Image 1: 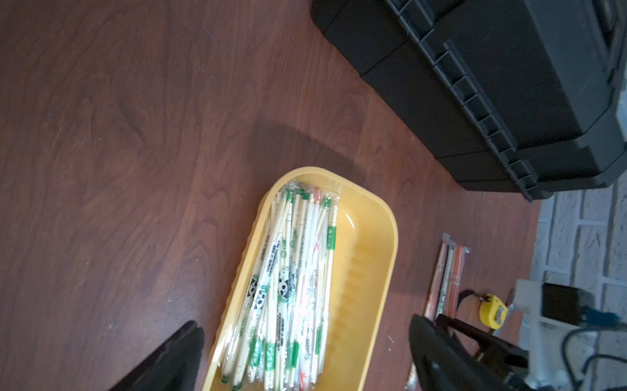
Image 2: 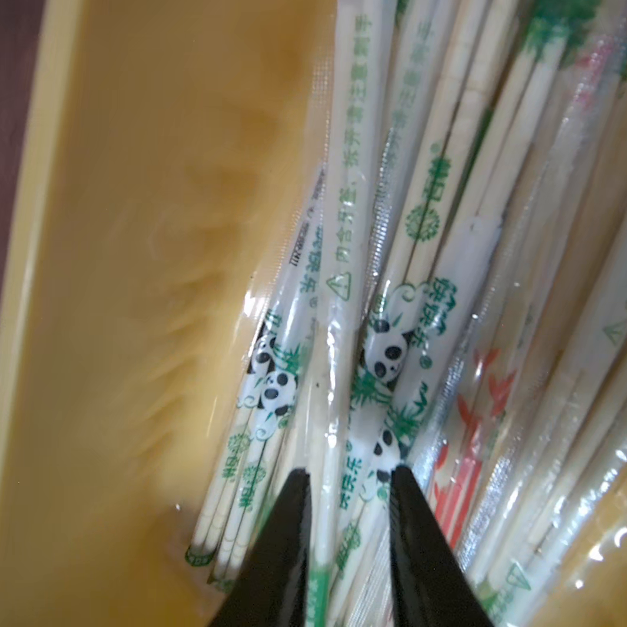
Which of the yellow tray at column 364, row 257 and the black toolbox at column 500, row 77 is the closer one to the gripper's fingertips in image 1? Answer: The yellow tray.
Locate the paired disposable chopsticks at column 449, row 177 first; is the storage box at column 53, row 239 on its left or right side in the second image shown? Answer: Left.
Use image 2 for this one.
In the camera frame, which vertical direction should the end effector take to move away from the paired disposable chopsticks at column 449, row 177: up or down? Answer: Down.
